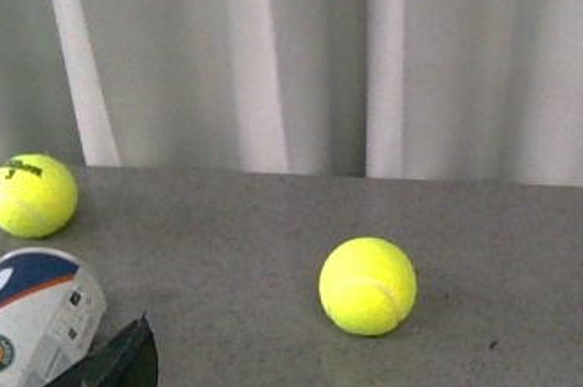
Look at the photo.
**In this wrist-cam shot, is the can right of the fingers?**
Nope

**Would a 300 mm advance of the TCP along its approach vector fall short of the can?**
Nope

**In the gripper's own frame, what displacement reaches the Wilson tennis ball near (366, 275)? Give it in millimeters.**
21 mm to the left, then 225 mm down, then 312 mm forward

